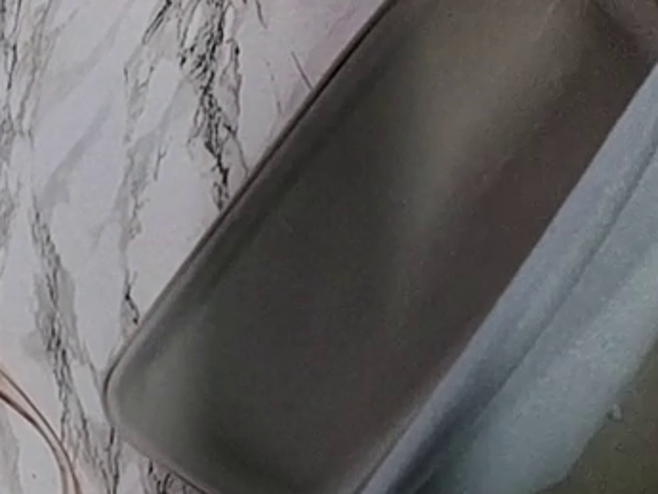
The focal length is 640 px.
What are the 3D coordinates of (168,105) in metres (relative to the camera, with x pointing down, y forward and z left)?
(-0.054, 0.235, 0.060)

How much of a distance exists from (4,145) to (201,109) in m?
0.14

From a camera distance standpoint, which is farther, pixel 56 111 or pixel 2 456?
pixel 56 111

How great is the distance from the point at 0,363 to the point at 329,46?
194 mm

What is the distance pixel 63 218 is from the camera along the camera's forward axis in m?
0.25

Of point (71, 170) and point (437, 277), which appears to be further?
point (71, 170)

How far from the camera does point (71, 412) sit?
0.743ft

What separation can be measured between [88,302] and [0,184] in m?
0.10

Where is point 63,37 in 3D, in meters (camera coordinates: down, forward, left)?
(-0.106, 0.290, 0.129)

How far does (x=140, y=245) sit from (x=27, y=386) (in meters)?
0.08

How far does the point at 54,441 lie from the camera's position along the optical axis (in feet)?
0.75

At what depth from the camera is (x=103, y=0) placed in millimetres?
278

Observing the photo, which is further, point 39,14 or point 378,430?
point 39,14

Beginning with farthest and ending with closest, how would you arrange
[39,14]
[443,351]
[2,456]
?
[39,14] > [2,456] > [443,351]

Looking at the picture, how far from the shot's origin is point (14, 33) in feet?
1.05

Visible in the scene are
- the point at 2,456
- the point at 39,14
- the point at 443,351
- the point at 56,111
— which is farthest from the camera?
the point at 39,14

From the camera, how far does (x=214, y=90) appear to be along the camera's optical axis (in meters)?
0.22

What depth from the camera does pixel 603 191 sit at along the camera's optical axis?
0.282ft

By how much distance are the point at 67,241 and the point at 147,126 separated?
59 millimetres

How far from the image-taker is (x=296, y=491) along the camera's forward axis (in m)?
0.17

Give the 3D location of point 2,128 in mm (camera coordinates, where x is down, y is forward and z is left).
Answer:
(-63, 300, 167)

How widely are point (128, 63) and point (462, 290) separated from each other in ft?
0.57

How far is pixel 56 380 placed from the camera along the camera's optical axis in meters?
0.23
